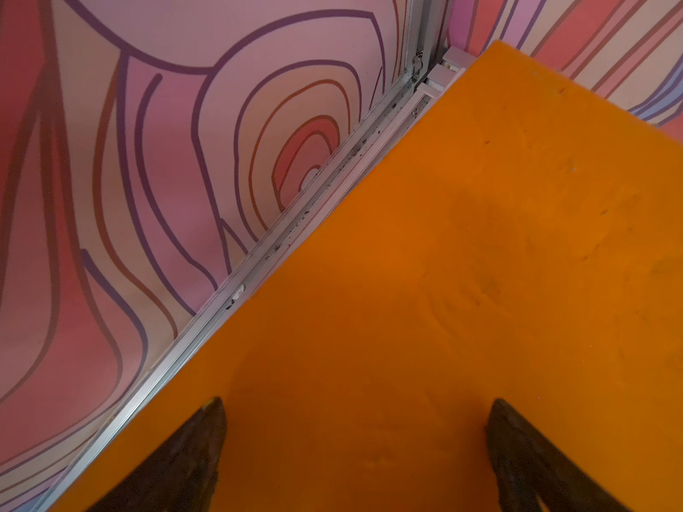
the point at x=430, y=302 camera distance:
4 in
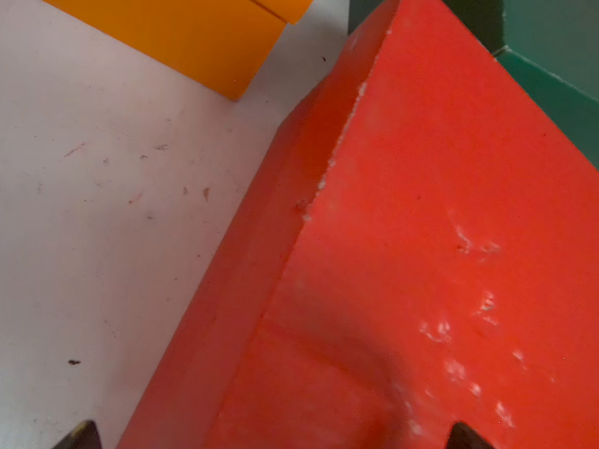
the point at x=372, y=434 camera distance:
4 in
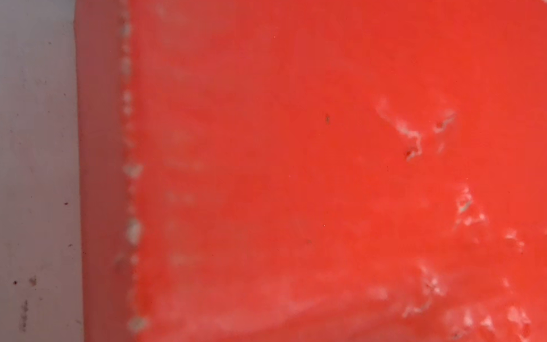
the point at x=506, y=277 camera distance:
4 in
